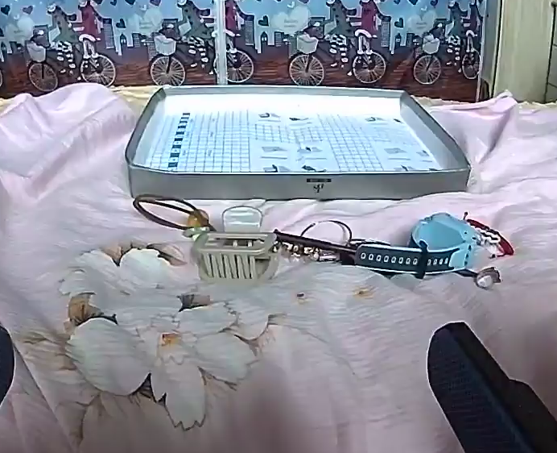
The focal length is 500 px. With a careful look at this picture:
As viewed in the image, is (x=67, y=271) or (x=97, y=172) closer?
(x=67, y=271)

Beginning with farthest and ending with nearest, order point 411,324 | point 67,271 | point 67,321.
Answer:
point 67,271 → point 411,324 → point 67,321

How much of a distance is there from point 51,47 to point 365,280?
117.8cm

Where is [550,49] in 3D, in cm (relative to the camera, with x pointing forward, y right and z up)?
(134.5, 89.3, 53.7)

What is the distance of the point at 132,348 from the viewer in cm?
24.5

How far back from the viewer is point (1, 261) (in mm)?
325

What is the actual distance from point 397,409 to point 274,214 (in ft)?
0.804

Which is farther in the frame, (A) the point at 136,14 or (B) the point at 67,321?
(A) the point at 136,14

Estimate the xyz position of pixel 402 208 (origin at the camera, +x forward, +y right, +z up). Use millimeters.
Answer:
(453, 116, 16)

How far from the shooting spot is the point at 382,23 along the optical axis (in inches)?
47.61

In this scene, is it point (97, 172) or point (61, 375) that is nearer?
point (61, 375)

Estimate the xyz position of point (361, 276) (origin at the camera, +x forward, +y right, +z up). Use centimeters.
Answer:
(34.9, 5.9, -3.6)

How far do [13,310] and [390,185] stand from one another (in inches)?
13.86

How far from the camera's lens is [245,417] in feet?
0.749

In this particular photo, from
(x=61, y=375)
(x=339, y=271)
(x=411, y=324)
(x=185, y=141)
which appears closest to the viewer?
(x=61, y=375)

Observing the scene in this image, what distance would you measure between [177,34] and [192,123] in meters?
0.694

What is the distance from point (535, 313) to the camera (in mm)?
321

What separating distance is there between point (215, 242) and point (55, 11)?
106.9 centimetres

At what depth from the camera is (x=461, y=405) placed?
0.307ft

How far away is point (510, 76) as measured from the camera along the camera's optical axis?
139.7 cm

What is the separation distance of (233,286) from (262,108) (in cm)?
39.6

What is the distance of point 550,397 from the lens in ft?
0.835

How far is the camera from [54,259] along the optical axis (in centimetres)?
33.1
